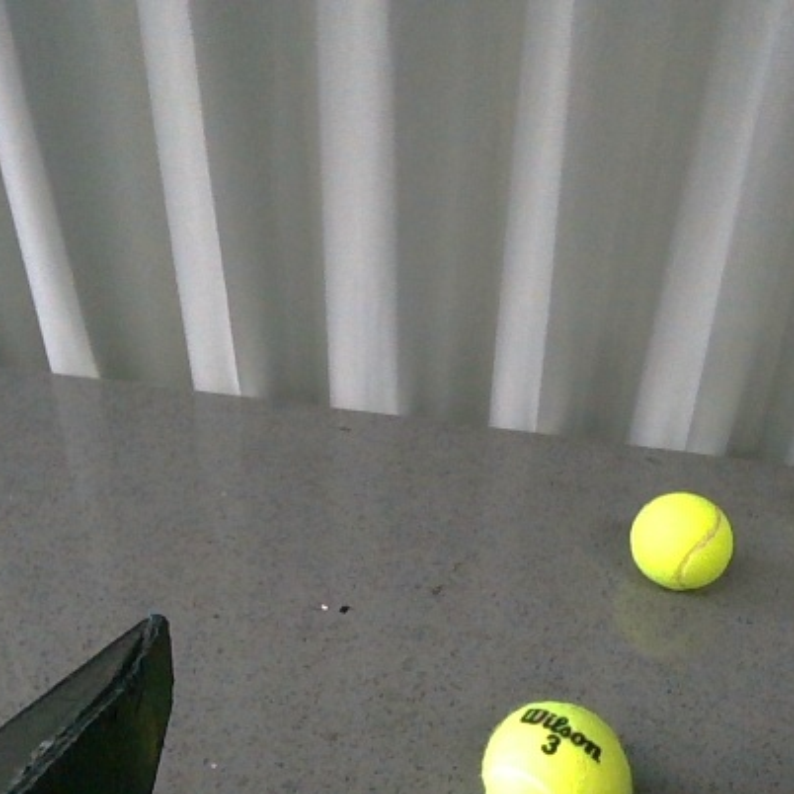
The gripper-frame move from the fingertips to the yellow tennis ball is 5cm right, 21cm down and 16cm forward.
